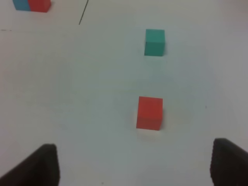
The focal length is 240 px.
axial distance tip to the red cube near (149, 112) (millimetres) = 236
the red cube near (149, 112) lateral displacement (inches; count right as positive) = 1.8
